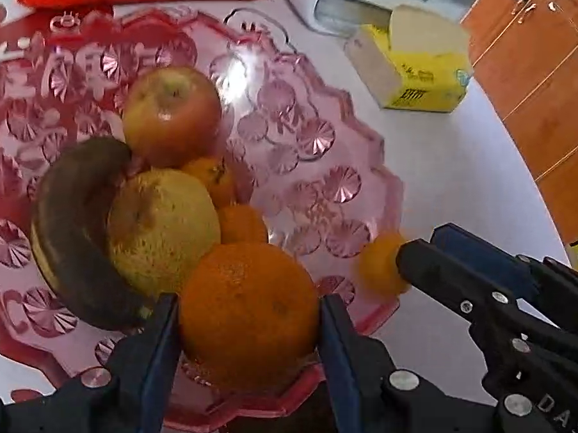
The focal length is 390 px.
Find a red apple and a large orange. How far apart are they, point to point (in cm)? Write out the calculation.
Red apple: pixel (173, 105), depth ≈ 23.3 cm
Large orange: pixel (248, 304), depth ≈ 10.2 cm
Offset across the image ≈ 9.8 cm
Depth offset = 23.3 - 10.2 = 13.1 cm
Straight-line distance = √(offset across the image² + depth offset²) = √(9.8² + 13.1²) = 16.4 cm
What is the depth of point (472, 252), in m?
0.163
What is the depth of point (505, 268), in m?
0.152
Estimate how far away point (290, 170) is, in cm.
28.8
